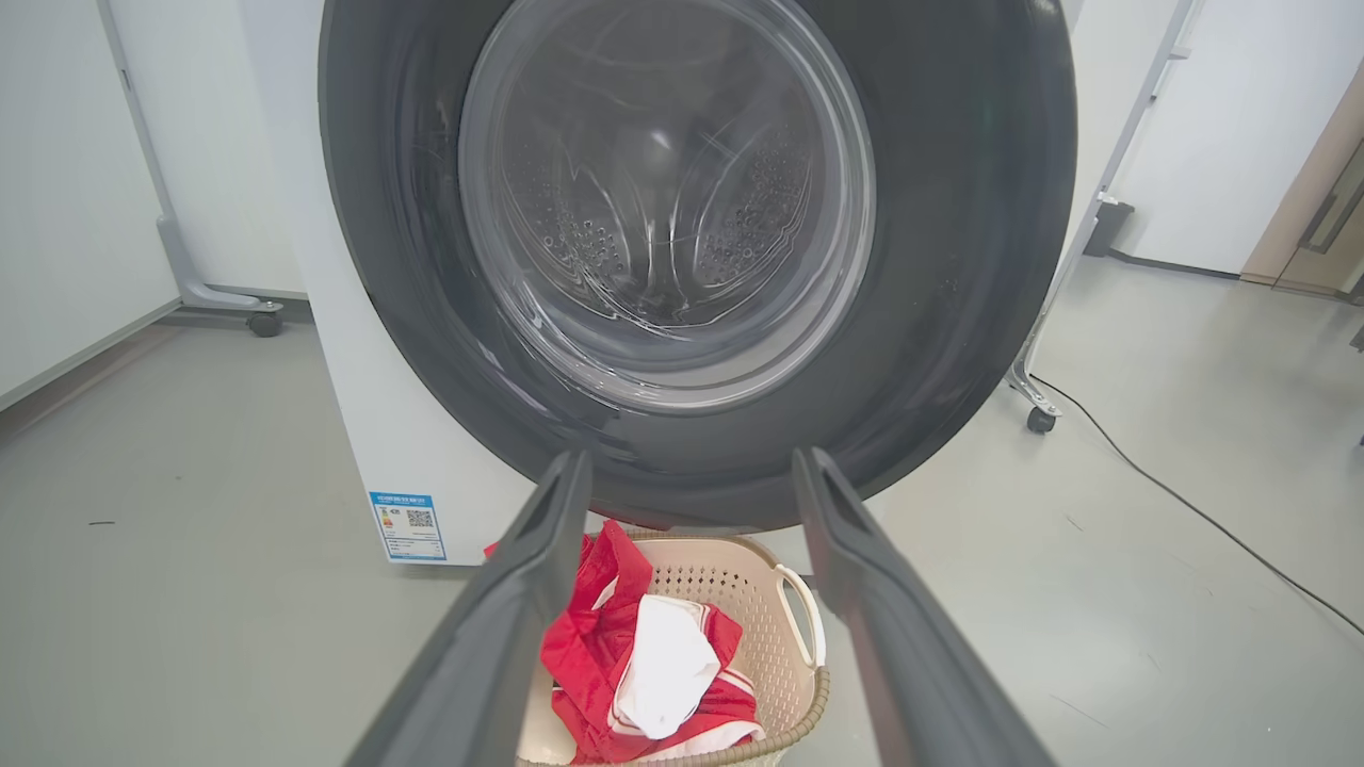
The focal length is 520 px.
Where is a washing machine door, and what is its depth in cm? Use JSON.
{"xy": [960, 267], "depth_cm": 29.5}
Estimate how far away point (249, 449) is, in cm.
69.7
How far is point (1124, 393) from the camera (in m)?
1.210
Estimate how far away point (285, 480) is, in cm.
66.6
